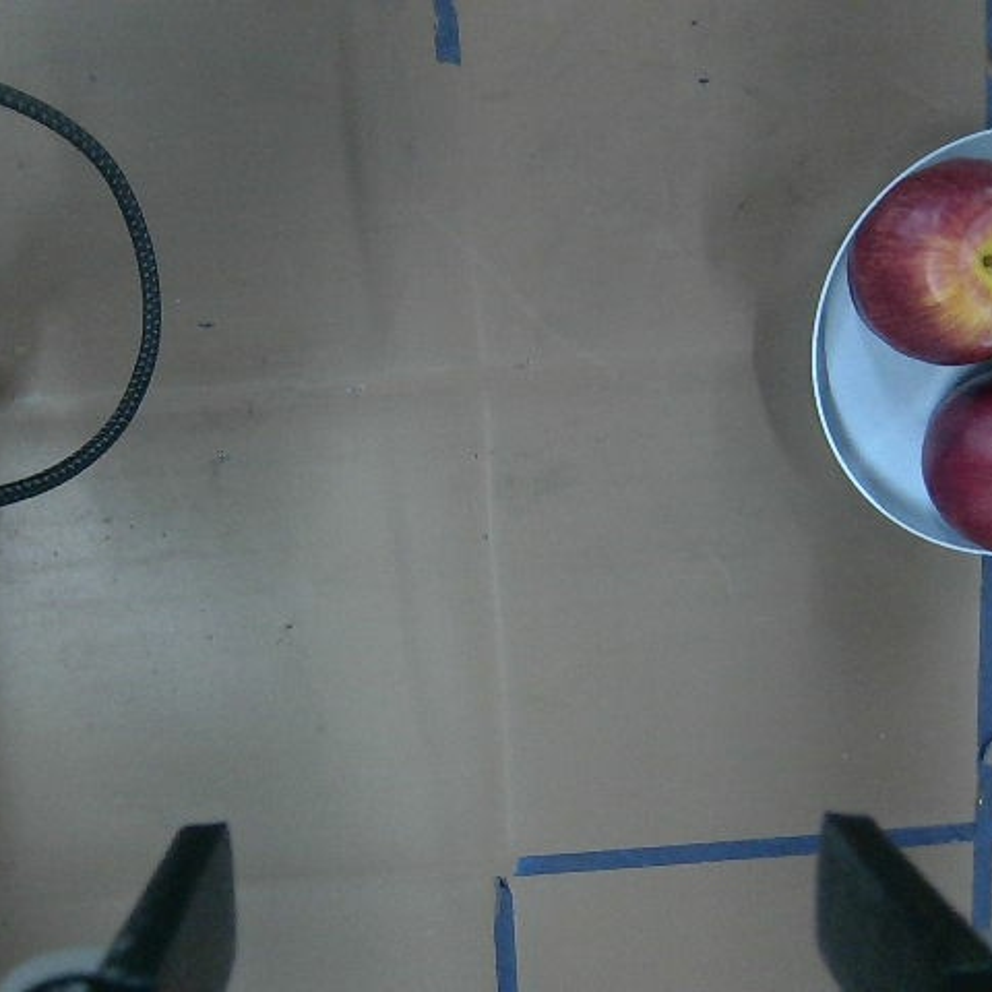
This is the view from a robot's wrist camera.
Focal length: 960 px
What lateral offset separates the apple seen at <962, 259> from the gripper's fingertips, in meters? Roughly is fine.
It comes to 0.18 m to the right.
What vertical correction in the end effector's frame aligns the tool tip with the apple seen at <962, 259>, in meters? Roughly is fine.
You'd move 0.12 m up.
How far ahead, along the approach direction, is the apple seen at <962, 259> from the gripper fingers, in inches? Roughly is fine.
Estimated 8 in.
